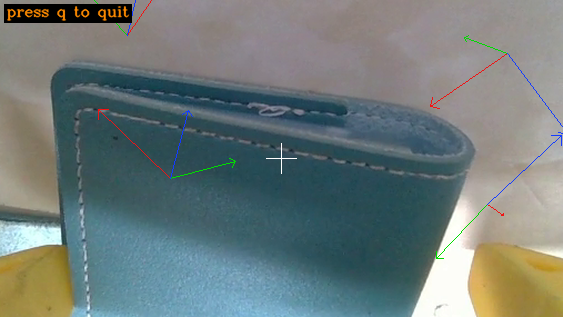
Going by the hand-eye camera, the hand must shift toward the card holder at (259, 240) up.
